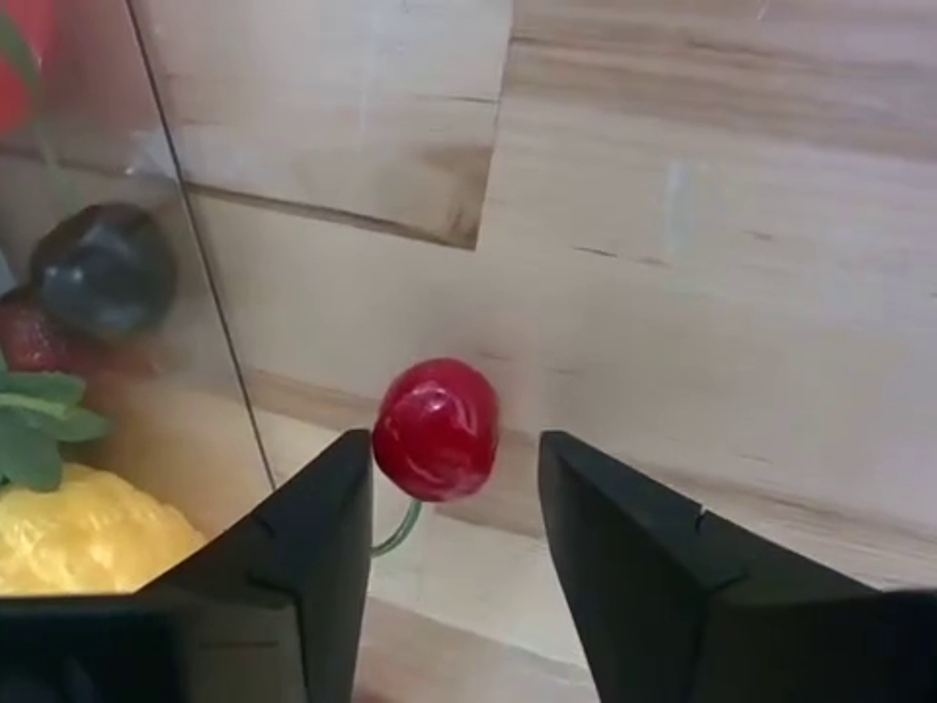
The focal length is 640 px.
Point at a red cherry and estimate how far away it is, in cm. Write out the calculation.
Location: (438, 430)
Edge pixels: (435, 360), (435, 502)
Span in pixels = 502 - 360 = 142 px
Real span ≈ 2.4 cm
Distance from the camera = focal length * real span / span in pixels = 640 * 2.4 / 142 = 10.8 cm
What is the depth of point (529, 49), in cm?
9.2
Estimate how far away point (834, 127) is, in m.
0.085
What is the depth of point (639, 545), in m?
0.071
